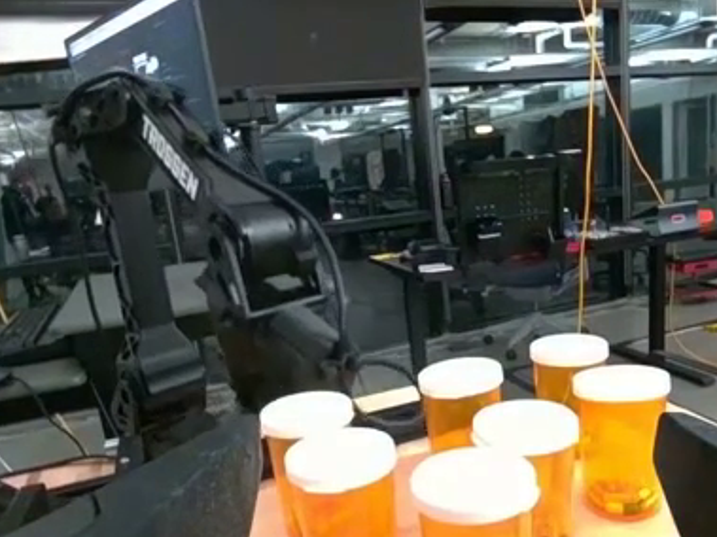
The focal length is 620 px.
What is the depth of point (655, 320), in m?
3.333
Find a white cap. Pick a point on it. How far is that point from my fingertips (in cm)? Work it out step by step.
Where the fingertips would meet: at (469, 438), depth ≈ 10.9 cm
White cap: at (475, 486), depth ≈ 21.9 cm
Forward = object depth - fingertip depth = 21.9 - 10.9 = 11.0 cm
Right of the fingertips ≈ 1.3 cm
Down from the fingertips ≈ 3.6 cm
Straight-line distance = √(forward² + right² + down²) = √(11.0² + 1.3² + 3.6²) = 11.6 cm
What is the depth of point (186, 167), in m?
0.491
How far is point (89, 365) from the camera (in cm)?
100.2
